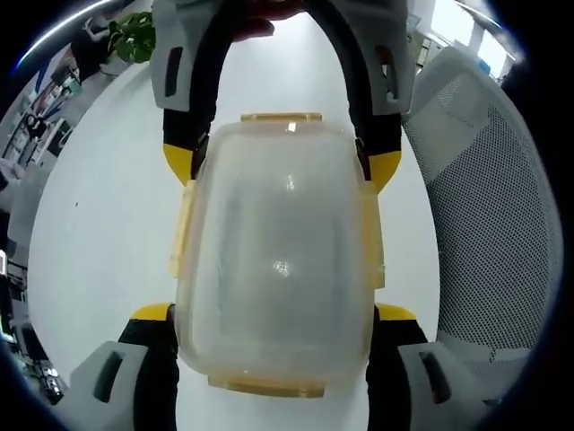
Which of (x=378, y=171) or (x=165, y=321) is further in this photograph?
(x=378, y=171)

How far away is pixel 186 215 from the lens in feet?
0.415

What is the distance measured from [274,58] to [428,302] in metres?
0.499

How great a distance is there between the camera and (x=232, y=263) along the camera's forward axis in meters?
0.137

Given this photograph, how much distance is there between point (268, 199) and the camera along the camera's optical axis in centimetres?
15.4

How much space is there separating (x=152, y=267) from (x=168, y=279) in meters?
0.026

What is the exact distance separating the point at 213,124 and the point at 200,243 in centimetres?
18.3

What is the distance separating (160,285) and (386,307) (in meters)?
0.200

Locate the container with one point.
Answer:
[278,260]

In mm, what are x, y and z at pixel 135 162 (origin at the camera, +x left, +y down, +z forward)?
(227, -86, 227)

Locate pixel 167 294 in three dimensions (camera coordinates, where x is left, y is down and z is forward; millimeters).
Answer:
(114, 78, 157)

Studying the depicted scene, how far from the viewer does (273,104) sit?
0.241 meters

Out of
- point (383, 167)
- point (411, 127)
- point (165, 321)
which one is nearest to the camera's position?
point (165, 321)

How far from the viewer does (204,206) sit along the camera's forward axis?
0.147 metres

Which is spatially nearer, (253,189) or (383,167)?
(383,167)

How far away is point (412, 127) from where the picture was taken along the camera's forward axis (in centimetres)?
23.1

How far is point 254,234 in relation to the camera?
14.5 centimetres

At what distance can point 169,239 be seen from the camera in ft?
0.583

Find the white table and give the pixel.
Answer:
[99,233]
